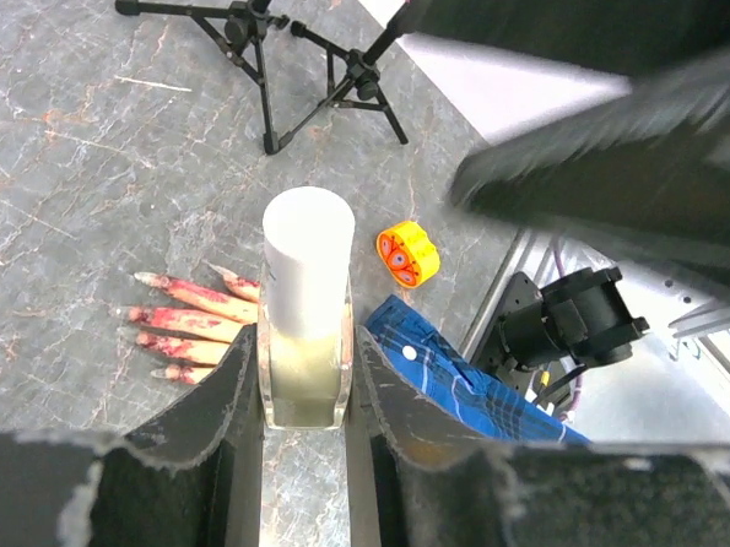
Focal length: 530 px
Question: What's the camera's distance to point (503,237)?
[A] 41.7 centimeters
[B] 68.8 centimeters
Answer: [B]

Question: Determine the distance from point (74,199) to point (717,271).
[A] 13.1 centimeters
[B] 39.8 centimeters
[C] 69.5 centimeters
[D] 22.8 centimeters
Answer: [B]

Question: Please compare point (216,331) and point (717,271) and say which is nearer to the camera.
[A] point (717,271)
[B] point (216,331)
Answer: [A]

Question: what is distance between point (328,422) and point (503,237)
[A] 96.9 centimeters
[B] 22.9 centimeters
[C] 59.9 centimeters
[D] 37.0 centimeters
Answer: [C]

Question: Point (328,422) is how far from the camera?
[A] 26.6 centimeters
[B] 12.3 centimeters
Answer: [B]

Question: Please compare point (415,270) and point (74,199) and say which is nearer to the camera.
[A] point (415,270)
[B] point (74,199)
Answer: [B]

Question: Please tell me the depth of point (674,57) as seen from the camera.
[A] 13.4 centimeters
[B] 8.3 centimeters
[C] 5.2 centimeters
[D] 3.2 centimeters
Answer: [A]

